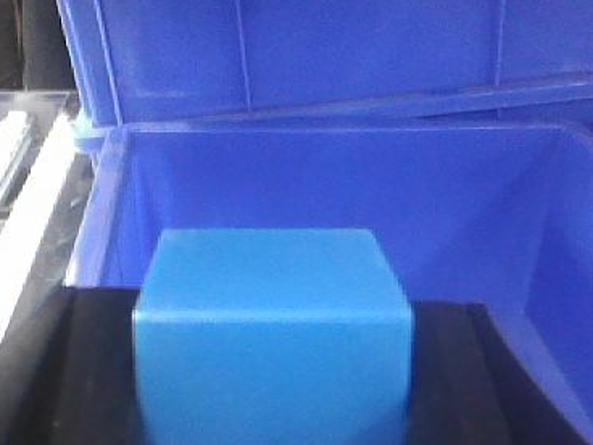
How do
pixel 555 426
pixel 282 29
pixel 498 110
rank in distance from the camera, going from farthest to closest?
pixel 498 110, pixel 282 29, pixel 555 426

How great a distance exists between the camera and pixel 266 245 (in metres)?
0.120

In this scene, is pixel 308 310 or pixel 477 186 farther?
pixel 477 186

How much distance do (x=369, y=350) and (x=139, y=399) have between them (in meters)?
0.030

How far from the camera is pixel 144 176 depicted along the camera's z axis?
558mm

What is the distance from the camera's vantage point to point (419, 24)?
0.563m

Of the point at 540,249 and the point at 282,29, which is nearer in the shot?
the point at 282,29

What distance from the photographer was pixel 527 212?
1.968 ft

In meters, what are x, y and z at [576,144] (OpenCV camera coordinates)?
(0.190, -0.054, 0.557)

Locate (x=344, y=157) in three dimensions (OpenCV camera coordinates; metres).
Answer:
(0.033, -0.046, 0.563)

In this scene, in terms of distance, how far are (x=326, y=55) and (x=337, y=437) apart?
48.3 centimetres

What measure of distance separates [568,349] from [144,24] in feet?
1.212

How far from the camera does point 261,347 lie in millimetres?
101

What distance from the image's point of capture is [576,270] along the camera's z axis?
55.7cm

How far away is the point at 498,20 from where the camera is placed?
568mm

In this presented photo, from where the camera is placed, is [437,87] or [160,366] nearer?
[160,366]

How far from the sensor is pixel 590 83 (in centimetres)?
58.5

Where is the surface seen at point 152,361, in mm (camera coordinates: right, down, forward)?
(-18, 17, 100)

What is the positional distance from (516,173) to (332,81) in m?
0.148

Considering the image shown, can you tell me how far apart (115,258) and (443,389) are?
34.8 centimetres

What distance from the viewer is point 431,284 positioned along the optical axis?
61.9cm

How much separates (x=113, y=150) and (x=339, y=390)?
442 millimetres

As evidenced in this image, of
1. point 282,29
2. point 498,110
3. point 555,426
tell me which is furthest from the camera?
point 498,110
